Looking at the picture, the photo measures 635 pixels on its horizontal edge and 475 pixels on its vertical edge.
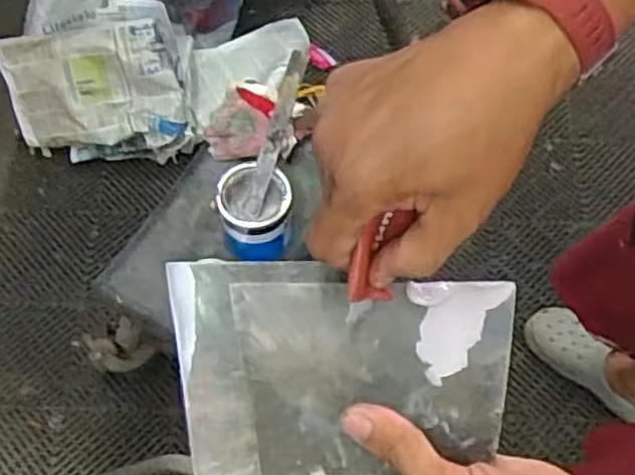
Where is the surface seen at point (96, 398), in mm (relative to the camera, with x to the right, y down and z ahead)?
(-404, 294, 1312)

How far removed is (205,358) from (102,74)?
3.752 ft

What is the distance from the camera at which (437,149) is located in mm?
303

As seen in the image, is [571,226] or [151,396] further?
[571,226]

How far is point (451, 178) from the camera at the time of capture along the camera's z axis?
31.0 centimetres

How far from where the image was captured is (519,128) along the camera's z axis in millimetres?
309

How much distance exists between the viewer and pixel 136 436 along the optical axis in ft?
4.147

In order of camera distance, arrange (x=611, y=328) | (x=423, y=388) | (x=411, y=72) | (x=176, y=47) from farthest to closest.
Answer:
1. (x=176, y=47)
2. (x=611, y=328)
3. (x=423, y=388)
4. (x=411, y=72)

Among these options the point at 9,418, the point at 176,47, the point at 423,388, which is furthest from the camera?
the point at 176,47

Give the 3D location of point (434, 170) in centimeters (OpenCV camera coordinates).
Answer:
(5.0, -2.9, 30.6)

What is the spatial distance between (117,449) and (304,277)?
0.979 metres

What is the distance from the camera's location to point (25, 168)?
4.919 feet

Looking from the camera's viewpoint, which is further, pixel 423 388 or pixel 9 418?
pixel 9 418

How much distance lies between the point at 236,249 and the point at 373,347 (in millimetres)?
733

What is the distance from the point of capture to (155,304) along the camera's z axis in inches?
41.79

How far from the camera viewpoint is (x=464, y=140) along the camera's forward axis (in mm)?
304

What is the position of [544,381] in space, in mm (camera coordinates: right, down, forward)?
(419, 266, 1332)

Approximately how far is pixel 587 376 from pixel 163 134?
0.920 meters

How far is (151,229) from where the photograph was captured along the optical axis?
112.1 cm

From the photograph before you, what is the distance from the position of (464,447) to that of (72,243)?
1.215 meters

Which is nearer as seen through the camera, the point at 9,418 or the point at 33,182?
the point at 9,418

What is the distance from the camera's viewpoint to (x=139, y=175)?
1486mm

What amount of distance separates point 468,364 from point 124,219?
1182 millimetres
